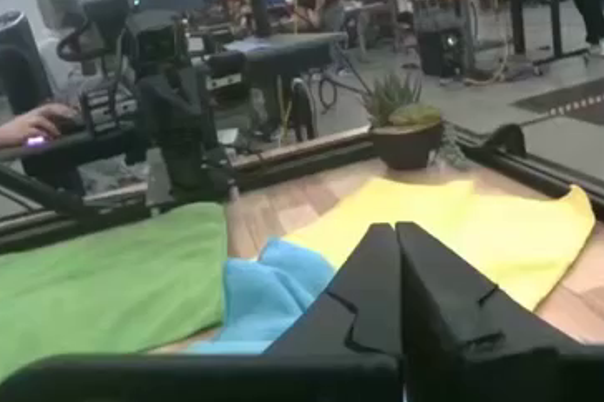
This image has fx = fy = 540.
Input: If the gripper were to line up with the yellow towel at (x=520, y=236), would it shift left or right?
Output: Right.
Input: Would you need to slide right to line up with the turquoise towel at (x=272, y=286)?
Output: No.
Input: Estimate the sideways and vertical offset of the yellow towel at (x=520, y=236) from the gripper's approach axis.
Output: 16.0 cm right; 19.5 cm down.
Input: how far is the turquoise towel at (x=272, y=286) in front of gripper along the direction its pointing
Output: 25.1 cm.
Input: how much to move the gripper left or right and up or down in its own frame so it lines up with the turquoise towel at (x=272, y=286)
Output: 5.9 cm left; 18.4 cm down.
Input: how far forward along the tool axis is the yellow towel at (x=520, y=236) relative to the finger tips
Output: 34.7 cm.
